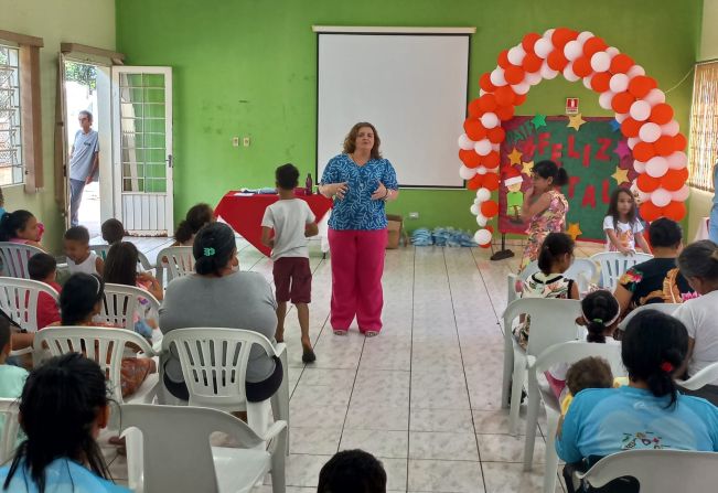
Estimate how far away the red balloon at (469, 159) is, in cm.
926.6
